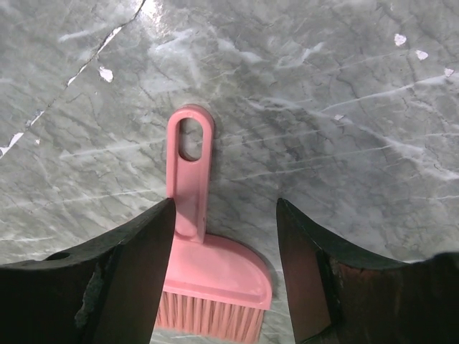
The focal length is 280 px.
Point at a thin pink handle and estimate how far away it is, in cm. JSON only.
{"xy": [187, 177], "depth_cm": 14.7}
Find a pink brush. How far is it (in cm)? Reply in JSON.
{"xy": [217, 290], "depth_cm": 19.2}
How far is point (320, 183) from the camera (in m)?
0.14
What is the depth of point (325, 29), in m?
0.11
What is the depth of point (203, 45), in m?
0.11
